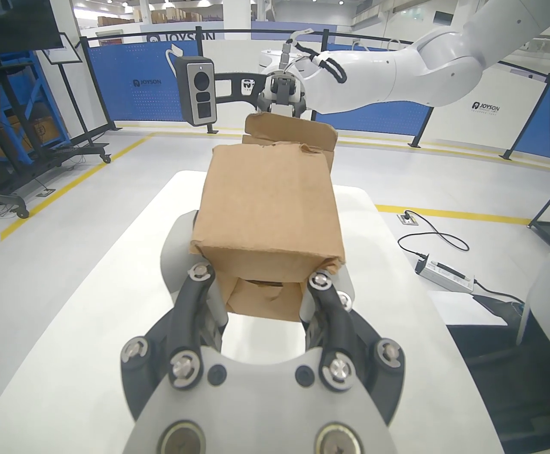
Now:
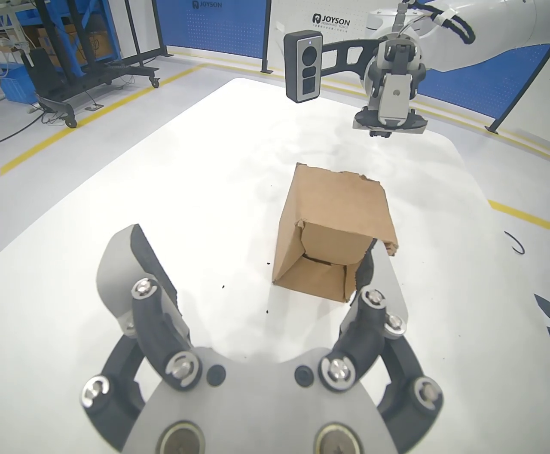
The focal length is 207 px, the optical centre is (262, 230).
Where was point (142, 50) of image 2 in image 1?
[89, 129]
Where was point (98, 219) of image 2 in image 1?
[67, 363]
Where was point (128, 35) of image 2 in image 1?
[73, 116]
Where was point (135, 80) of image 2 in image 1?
[86, 159]
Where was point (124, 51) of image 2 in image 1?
[71, 132]
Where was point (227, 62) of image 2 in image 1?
[174, 128]
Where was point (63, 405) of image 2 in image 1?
out of view
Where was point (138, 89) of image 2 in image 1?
[89, 167]
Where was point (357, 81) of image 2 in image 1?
hidden
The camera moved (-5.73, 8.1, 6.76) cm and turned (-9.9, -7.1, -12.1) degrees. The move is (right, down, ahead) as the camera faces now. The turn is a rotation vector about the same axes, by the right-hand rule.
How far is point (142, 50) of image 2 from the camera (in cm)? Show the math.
Same point in image 1: (89, 129)
Lens distortion: too large to triangulate
Depth by eye ≈ 249.2 cm
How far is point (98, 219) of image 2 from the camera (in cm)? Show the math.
Same point in image 1: (67, 363)
Lens distortion: too large to triangulate
Depth by eye ≈ 21.7 cm
